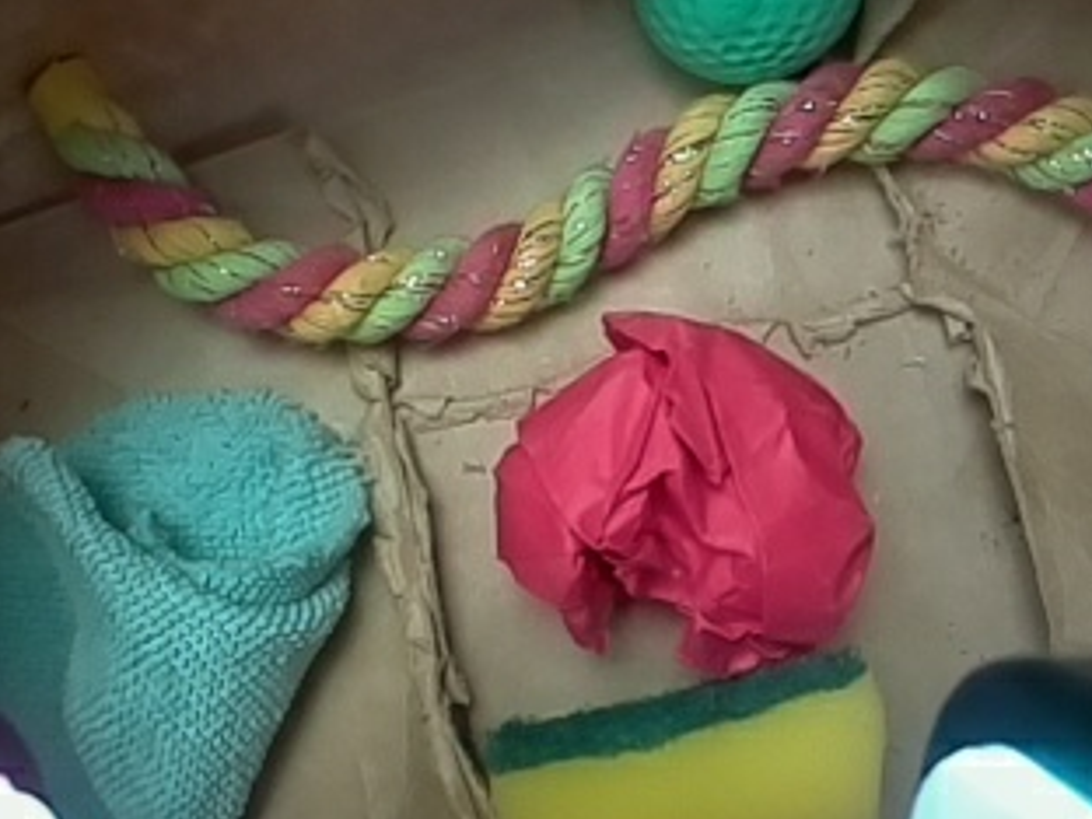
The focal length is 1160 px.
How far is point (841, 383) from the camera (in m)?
0.210
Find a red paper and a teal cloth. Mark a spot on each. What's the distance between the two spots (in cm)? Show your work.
Red paper: pixel (684, 477), depth ~ 16.9 cm
Teal cloth: pixel (138, 582), depth ~ 19.0 cm
Gap across the image ~ 8.8 cm
Depth gap = 19.0 - 16.9 = 2.1 cm
Total distance = sqrt(gap across the image**2 + depth gap**2) = sqrt(8.8**2 + 2.1**2) = 9.0 cm
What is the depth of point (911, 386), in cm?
20.9
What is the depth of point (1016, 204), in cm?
20.7
